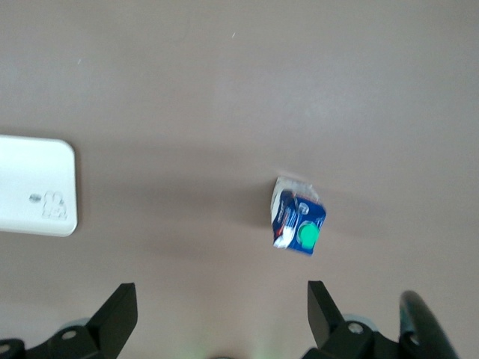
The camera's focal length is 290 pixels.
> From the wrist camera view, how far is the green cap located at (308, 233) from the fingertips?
29.5 centimeters
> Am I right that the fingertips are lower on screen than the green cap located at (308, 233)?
yes
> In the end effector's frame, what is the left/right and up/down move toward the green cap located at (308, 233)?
11.5 centimeters to the right, 5.2 centimeters down
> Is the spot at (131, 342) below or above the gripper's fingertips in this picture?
below
